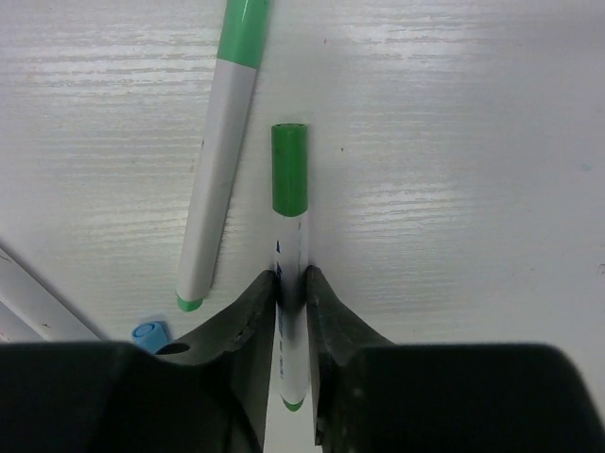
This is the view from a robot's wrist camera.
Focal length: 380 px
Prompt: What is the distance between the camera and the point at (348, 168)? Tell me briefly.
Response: Close to 133 millimetres.

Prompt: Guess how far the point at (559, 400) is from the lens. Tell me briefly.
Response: Looks like 31 millimetres.

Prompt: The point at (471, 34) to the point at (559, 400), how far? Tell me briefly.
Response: Approximately 119 millimetres.

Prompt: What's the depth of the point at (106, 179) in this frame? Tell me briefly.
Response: 134 millimetres, roughly.

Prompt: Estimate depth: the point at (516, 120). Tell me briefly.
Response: It's 127 millimetres away.

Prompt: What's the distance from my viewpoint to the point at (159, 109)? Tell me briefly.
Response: Around 125 millimetres.

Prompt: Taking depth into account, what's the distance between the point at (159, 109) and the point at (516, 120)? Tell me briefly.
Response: About 121 millimetres, straight-line.

